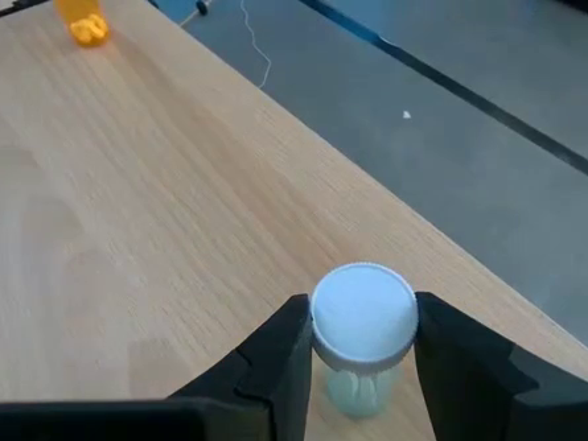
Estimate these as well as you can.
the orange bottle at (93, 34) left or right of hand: Left.
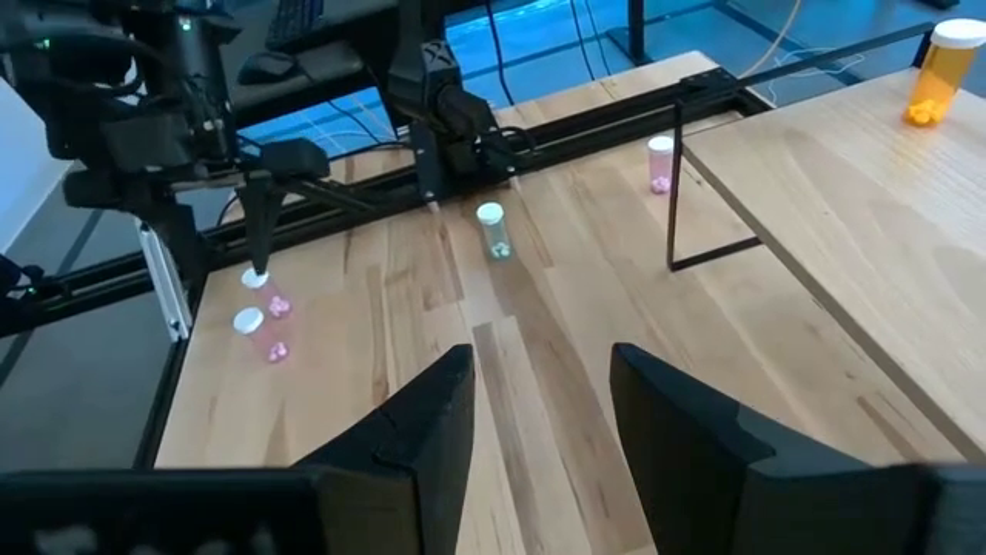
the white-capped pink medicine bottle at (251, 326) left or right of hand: Left.
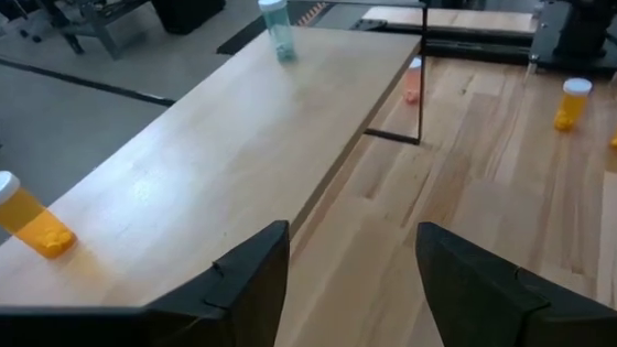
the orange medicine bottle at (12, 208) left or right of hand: Left.
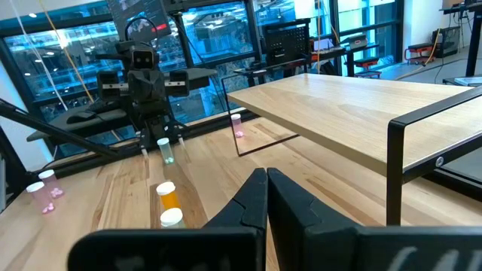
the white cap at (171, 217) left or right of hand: Left.
